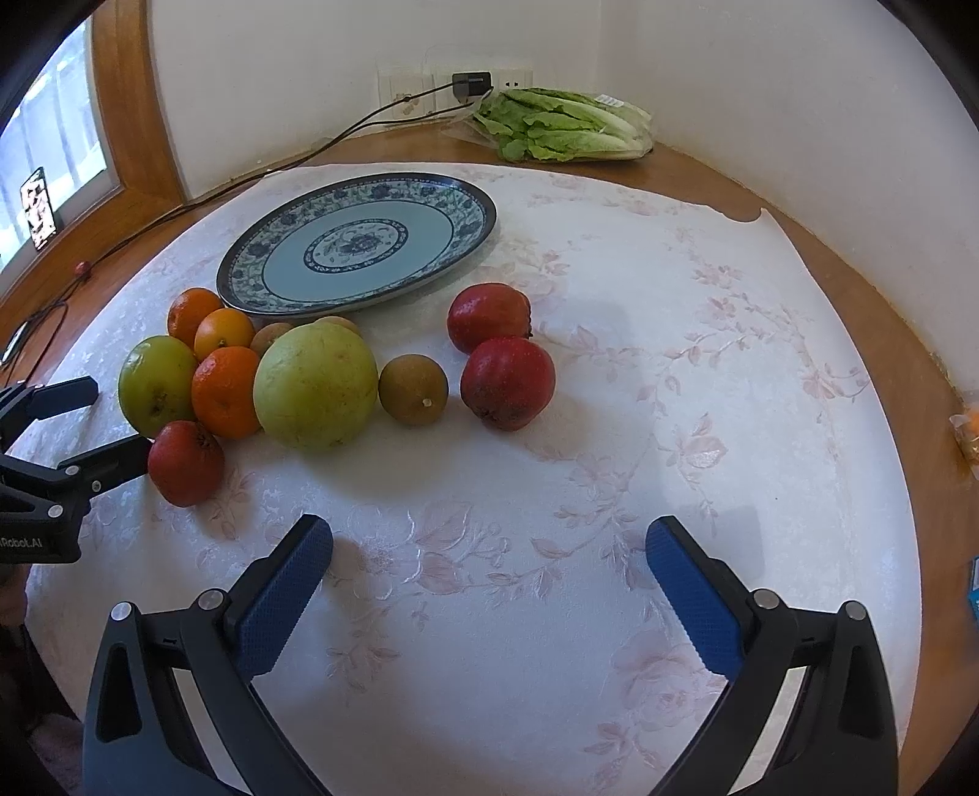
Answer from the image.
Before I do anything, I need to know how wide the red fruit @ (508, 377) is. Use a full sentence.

Width-wise, the red fruit @ (508, 377) comes in at 29 mm.

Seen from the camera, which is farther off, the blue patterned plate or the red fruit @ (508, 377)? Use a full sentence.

Of the blue patterned plate and the red fruit @ (508, 377), the one farther from the camera is the blue patterned plate.

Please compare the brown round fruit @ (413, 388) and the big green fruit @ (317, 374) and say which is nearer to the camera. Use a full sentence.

Of the two, the brown round fruit @ (413, 388) and the big green fruit @ (317, 374), the one nearest the camera is the big green fruit.

